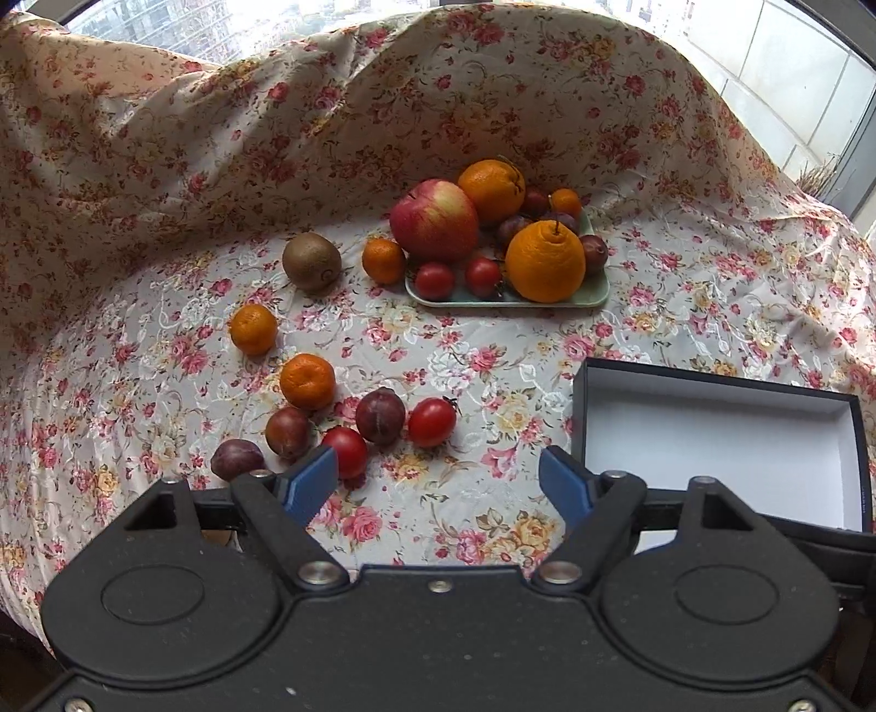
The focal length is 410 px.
> How wide is the tomato at [430, 424] where the fingers would close on it?
3.3 cm
> How far from the camera would you say the kiwi is?
34.1 cm
> Compute the depth of the apple at [433, 223] in camera coordinates.
32.0 cm
